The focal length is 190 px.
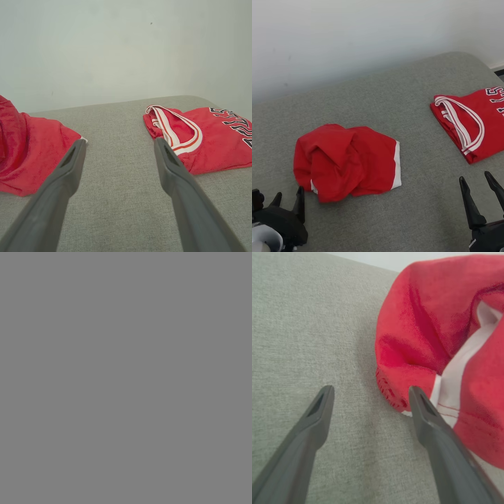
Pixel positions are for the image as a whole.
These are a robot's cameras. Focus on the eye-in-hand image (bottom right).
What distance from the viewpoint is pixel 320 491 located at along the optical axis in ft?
0.32

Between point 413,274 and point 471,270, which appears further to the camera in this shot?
point 413,274

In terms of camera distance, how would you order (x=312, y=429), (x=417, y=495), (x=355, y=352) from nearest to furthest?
1. (x=312, y=429)
2. (x=417, y=495)
3. (x=355, y=352)

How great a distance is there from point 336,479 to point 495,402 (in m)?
0.10

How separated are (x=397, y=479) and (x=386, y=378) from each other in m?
0.07

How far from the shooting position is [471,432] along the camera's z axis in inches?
3.99

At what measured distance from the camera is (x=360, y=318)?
194 millimetres

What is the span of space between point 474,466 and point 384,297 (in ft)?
0.74

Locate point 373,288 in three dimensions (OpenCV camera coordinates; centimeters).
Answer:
(-0.6, -11.7, 24.5)

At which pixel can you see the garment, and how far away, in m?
[501, 355], 0.096 m

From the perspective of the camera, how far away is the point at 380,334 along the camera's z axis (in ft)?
0.42

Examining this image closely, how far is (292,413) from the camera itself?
11.1 cm

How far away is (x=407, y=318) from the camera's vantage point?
0.13 meters

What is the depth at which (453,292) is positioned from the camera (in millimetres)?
115

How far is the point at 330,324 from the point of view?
169 millimetres

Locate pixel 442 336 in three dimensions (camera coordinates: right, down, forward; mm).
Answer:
(43, -28, 126)

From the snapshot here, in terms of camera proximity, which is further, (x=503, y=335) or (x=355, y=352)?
(x=355, y=352)

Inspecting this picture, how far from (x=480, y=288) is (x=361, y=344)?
99 millimetres
